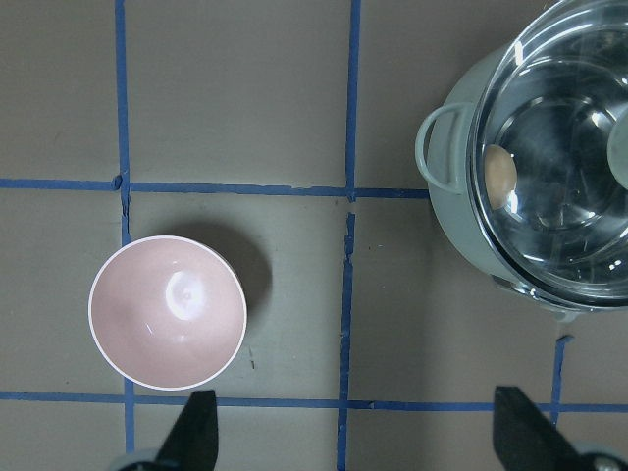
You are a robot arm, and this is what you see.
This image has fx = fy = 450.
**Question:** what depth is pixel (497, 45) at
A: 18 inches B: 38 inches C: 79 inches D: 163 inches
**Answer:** A

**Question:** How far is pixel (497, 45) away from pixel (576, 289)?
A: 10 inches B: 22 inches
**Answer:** A

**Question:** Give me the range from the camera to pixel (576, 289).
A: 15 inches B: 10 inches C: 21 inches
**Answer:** A

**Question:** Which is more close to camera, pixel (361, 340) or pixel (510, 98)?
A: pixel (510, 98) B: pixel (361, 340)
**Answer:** A

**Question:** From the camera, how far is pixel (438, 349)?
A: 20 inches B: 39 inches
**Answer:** A

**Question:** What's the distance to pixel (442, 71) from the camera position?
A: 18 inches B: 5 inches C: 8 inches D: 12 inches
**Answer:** A

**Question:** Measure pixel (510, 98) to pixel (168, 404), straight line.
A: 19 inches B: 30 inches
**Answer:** A

